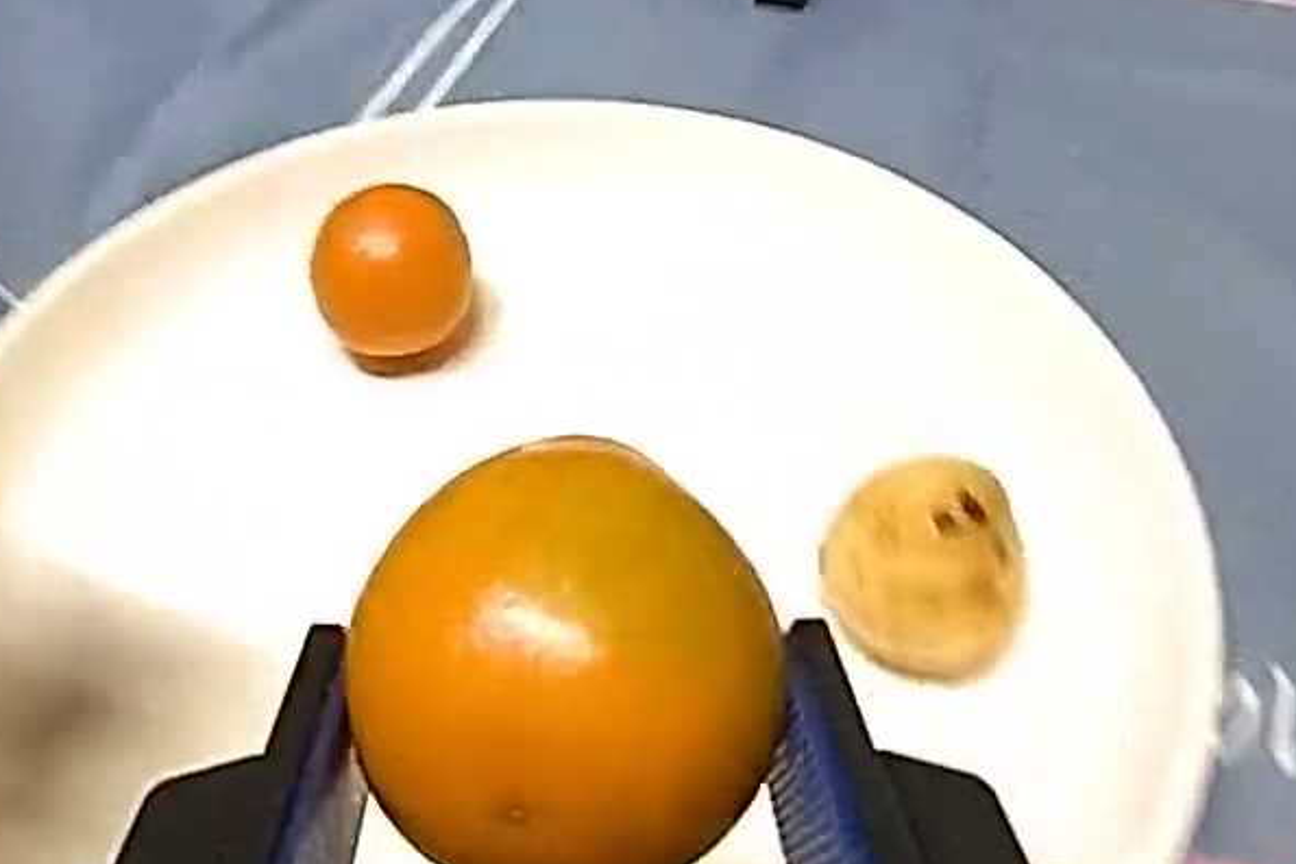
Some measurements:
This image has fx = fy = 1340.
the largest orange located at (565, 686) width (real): 0.036 m
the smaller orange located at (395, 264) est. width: 0.035 m
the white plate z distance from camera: 0.282 m
